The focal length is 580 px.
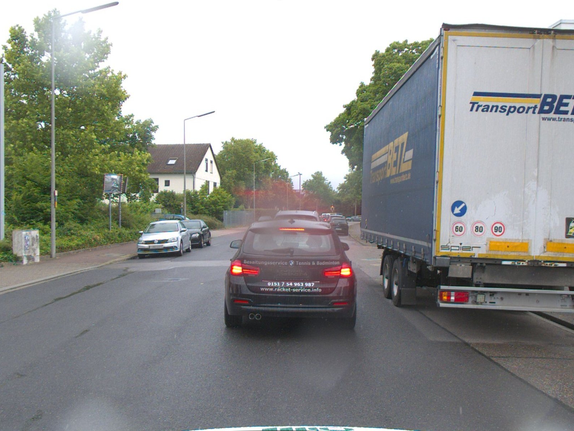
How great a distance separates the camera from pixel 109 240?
1095 inches

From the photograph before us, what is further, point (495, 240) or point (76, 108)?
point (76, 108)

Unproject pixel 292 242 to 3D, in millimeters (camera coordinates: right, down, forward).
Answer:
(72, 331, 7365)

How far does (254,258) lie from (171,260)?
13419 millimetres

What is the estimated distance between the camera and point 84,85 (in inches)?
1123

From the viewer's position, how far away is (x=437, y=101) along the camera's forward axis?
23.7 feet

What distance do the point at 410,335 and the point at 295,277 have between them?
174 centimetres

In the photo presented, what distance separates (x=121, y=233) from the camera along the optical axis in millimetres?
30029

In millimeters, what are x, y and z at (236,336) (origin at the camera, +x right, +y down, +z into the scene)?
(-611, 1395, 6993)

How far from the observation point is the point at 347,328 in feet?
23.1

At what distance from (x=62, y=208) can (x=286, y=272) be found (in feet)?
68.2

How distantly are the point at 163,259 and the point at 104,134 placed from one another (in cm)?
1350

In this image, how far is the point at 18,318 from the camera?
8940 mm

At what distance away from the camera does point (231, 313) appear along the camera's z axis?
6.97 meters

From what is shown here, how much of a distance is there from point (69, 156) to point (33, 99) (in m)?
4.16

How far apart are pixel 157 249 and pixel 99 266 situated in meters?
3.86

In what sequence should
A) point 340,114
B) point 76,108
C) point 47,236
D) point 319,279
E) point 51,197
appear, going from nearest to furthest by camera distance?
point 319,279, point 47,236, point 51,197, point 76,108, point 340,114

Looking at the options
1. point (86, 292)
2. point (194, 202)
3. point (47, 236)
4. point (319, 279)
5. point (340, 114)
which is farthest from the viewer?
point (194, 202)

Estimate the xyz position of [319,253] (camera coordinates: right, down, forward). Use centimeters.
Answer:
(40, 44, 710)

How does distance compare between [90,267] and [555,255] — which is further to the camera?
[90,267]

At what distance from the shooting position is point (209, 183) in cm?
7574

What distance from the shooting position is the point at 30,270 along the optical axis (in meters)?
16.7
